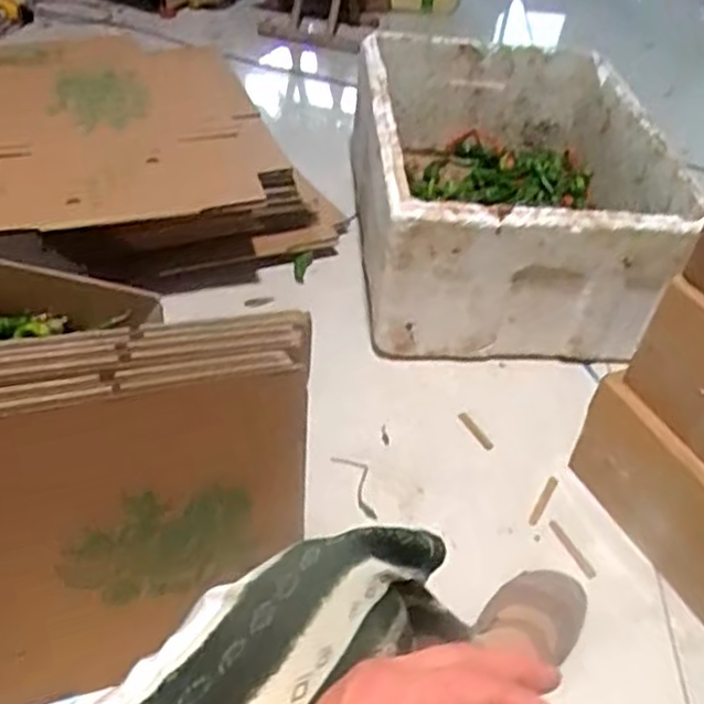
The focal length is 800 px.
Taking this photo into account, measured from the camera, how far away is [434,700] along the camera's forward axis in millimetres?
328

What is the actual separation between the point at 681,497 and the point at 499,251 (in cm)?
36.6

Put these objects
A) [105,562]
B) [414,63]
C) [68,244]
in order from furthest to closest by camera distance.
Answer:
[414,63], [68,244], [105,562]

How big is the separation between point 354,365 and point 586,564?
412mm

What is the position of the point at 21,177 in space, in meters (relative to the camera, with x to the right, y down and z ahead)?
(-0.466, -0.247, 1.126)

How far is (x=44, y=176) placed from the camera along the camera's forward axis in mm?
1126

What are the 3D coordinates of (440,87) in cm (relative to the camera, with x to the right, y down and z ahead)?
(16.3, -48.4, 144.9)

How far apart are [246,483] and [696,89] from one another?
5.572ft

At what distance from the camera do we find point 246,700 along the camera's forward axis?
365mm

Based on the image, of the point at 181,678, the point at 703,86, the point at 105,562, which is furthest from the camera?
the point at 703,86

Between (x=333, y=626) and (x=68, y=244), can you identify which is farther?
(x=68, y=244)

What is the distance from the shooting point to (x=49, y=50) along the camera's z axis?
52.59 inches

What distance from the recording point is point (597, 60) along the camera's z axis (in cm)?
139.2

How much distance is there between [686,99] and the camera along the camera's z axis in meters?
1.900

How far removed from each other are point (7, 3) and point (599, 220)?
1486 mm

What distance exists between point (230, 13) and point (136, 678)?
2.000 metres

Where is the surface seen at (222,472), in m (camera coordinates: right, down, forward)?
(-0.110, 0.102, 0.681)

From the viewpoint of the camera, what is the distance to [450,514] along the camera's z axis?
942 millimetres

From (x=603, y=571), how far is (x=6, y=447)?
652mm

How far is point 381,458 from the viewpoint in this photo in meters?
1.008

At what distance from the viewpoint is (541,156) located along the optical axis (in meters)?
1.489

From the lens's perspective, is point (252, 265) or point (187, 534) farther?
point (252, 265)
